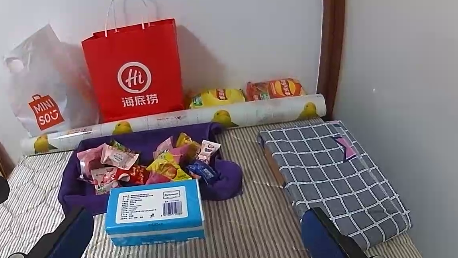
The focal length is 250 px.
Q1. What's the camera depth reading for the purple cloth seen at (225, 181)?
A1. 44 cm

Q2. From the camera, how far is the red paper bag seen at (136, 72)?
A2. 57 cm

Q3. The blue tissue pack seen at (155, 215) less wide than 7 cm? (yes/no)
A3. no

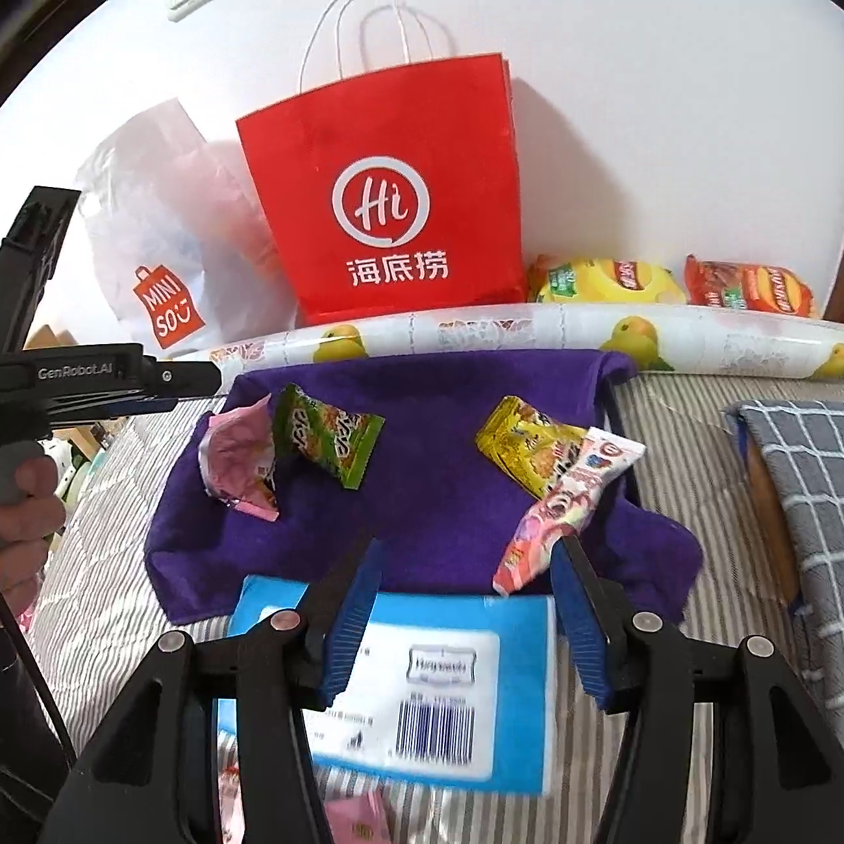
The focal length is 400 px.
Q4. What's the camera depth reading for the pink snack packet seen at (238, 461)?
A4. 26 cm

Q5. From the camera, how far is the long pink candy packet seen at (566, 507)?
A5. 21 cm

